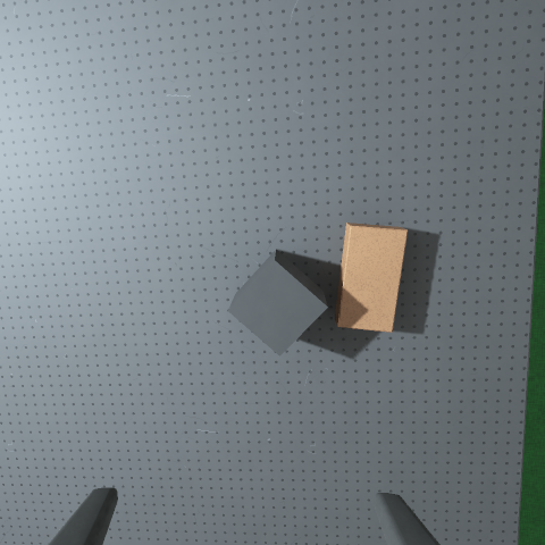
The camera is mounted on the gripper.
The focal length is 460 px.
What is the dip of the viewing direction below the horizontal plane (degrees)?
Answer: 78
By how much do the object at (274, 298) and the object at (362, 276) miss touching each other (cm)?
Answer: 1.1
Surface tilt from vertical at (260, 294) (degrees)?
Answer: 90
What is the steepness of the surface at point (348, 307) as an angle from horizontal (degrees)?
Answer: 1
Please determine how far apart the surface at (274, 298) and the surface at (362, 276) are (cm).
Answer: 6.6
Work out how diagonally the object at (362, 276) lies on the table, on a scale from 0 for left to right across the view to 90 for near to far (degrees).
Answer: 85
